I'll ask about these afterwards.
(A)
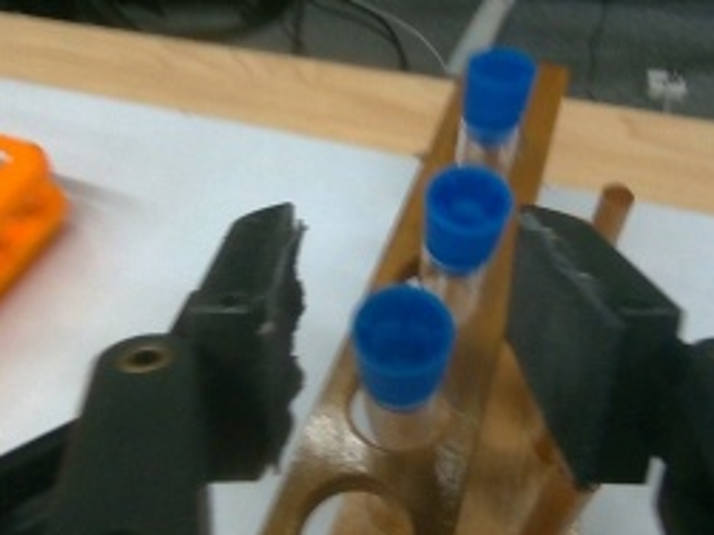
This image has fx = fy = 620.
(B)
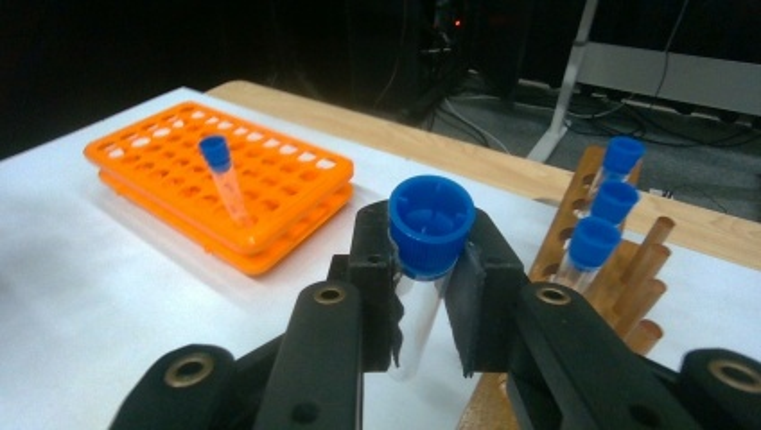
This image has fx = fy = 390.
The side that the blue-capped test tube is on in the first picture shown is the right.
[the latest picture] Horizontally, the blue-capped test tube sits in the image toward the left.
